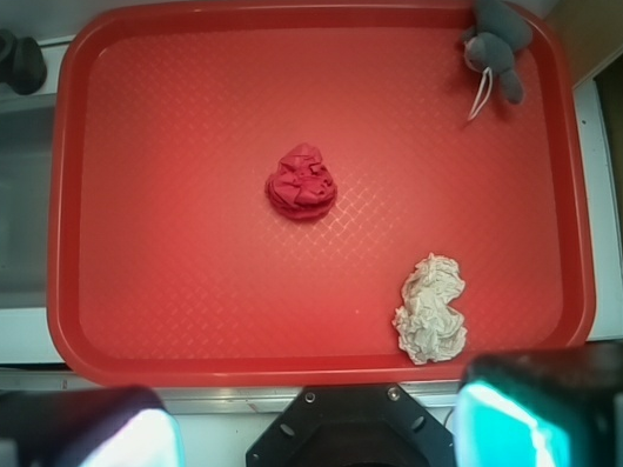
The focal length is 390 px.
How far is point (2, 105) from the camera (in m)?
0.31
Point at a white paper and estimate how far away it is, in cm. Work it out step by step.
Location: (433, 308)
Edges: (426, 258), (431, 361)
Apparent size = √((431 − 426)² + (361 − 258)²) = 103 px
Actual size ≈ 7.6 cm
Depth = focal length × actual size ÷ apparent size = 390 × 7.6 ÷ 103 = 28.8 cm
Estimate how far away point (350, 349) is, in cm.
29.5
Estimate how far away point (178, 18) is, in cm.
30.0
